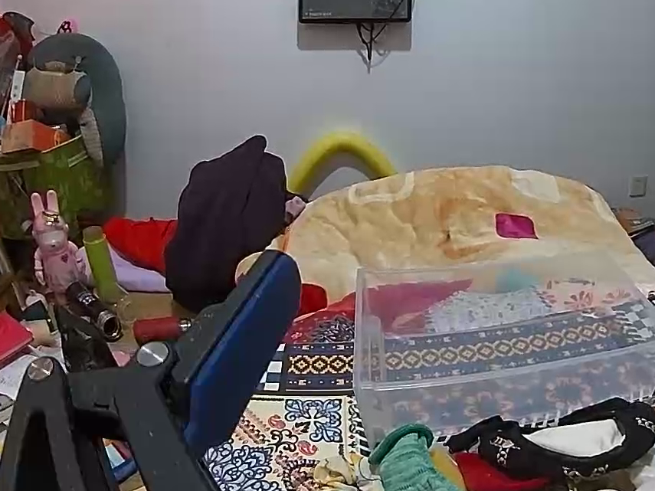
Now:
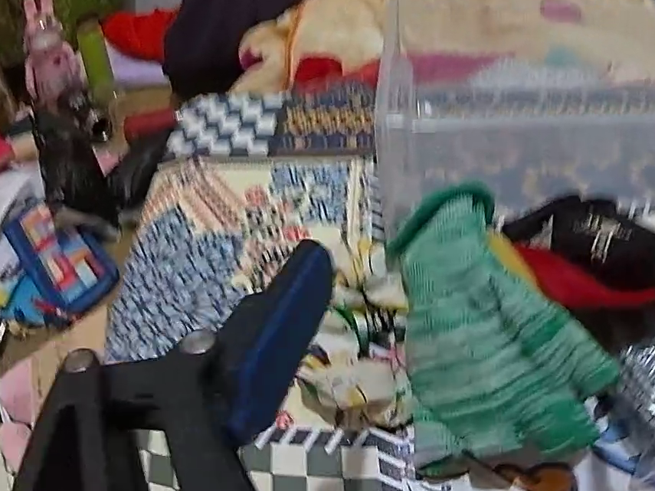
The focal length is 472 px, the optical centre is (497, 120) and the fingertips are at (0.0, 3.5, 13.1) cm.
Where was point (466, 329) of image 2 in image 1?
out of view
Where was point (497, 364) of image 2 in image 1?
out of view
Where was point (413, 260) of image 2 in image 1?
[384, 468]
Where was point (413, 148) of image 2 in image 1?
[382, 396]
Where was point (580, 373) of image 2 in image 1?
out of view
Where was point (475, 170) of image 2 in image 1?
[431, 400]
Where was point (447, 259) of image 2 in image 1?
[403, 468]
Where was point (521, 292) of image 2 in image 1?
[446, 485]
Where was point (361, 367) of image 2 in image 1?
out of view
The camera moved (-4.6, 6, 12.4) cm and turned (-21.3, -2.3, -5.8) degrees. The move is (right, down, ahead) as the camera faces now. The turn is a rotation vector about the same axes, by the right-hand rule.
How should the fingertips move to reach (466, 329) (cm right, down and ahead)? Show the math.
Match in image 1: out of view, so can't triangulate
Depth ≈ 15.0 cm
Right of the camera ≈ -1.1 cm
Down from the camera ≈ 7.2 cm
From the fingertips = (right, down, depth) - fingertips = (-1.1, 7.2, 15.0) - (0.0, 3.5, 13.1) = (-1.1, 3.7, 1.9) cm
Would closing now pinch that exact spot? no
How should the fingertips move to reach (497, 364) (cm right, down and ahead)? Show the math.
Match in image 1: out of view, so can't triangulate
Depth ≈ 14.0 cm
Right of the camera ≈ 0.0 cm
Down from the camera ≈ 8.0 cm
From the fingertips = (right, down, depth) - fingertips = (0.0, 8.0, 14.0) - (0.0, 3.5, 13.1) = (0.0, 4.5, 0.9) cm
Would closing now pinch that exact spot? no
